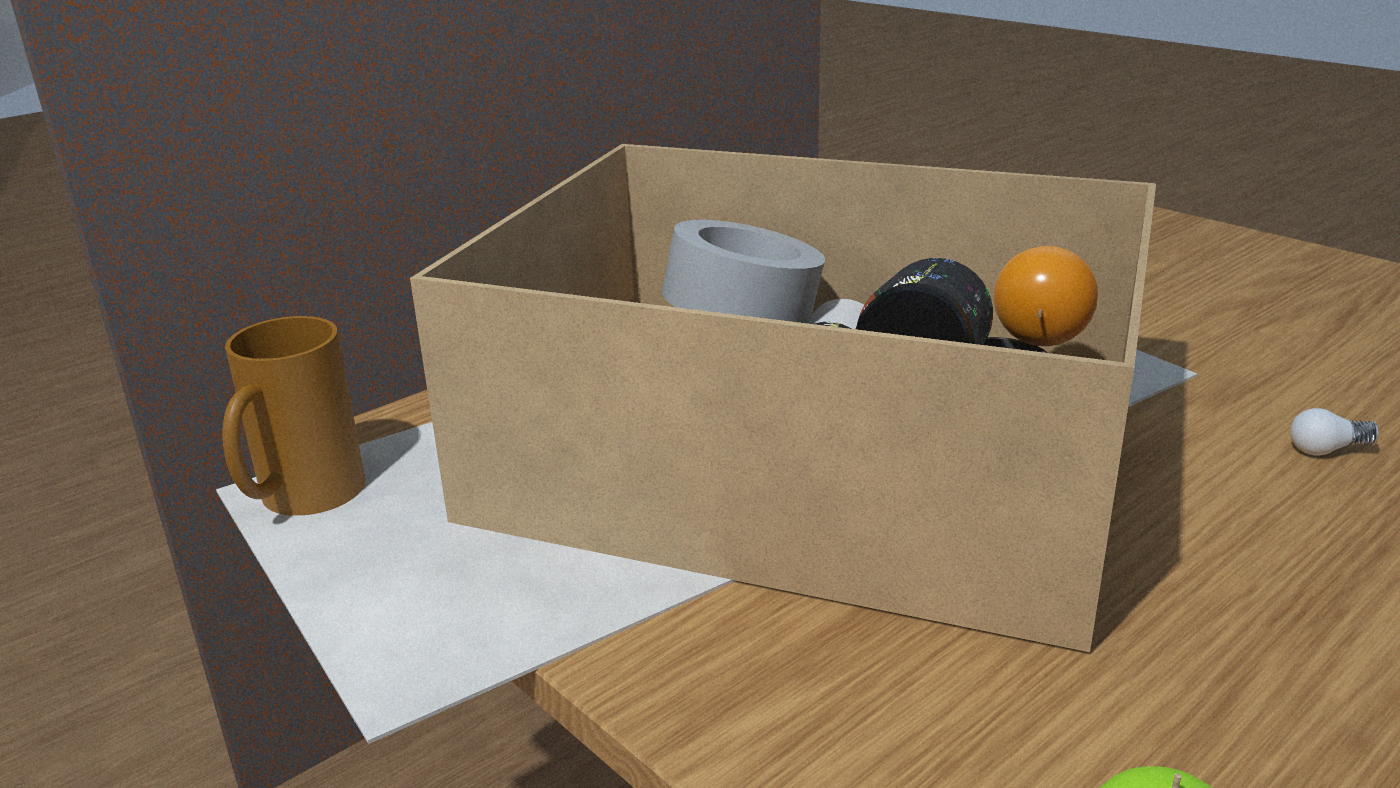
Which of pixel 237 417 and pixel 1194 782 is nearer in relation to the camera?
pixel 1194 782

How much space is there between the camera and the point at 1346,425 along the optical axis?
790 millimetres

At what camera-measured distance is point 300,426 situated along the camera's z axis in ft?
2.44

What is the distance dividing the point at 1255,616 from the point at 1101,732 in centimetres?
14.2

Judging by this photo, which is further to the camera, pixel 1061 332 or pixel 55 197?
pixel 55 197

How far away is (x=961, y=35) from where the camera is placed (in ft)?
17.44

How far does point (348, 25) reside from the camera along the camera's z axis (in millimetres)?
1132

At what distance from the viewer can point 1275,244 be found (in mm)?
1166

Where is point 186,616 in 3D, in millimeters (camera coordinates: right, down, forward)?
(-733, 318, 1665)

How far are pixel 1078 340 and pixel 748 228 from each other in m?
0.26

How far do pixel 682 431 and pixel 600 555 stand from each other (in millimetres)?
112

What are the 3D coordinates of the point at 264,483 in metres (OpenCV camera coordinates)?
(-0.279, 0.057, 0.748)

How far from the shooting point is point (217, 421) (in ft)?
3.85

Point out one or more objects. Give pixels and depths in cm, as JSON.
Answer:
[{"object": "bulb", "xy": [1329, 432], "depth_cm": 78.5}]

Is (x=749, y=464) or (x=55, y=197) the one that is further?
(x=55, y=197)

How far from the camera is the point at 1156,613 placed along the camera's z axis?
0.66m

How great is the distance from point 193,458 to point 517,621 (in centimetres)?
64.9

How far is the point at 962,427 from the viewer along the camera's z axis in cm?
59.5
